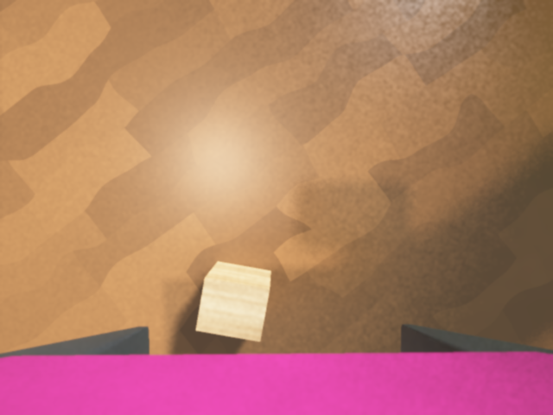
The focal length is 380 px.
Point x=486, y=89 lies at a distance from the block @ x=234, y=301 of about 16.2 cm.
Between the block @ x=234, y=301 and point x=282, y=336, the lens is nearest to the block @ x=234, y=301.
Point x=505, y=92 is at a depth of 19.3 cm.
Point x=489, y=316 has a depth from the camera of 20.0 cm.
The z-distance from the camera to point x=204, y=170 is 19.6 cm.
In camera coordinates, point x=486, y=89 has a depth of 19.3 cm.
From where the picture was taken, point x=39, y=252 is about 19.8 cm away.
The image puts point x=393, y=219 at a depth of 19.7 cm.
